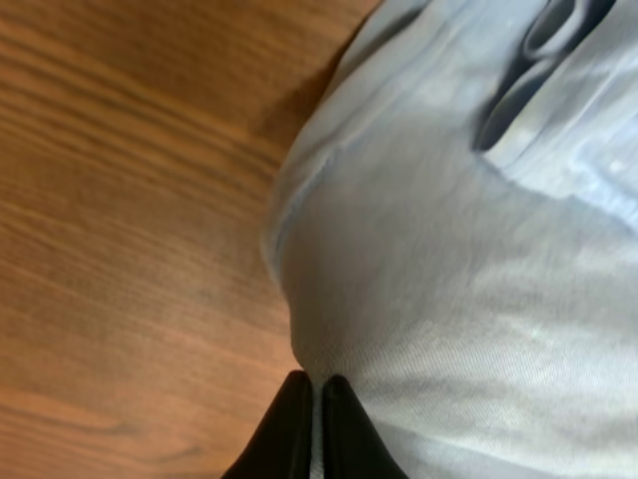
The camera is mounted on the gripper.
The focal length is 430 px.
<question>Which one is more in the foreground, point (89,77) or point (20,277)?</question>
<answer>Point (89,77).</answer>
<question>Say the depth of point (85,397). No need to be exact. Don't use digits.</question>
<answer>Eight inches.</answer>
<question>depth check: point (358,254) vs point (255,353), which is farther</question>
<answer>Point (255,353).</answer>
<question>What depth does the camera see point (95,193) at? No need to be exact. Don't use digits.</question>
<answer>Seven inches.</answer>
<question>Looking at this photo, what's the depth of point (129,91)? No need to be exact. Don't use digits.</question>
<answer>Six inches.</answer>
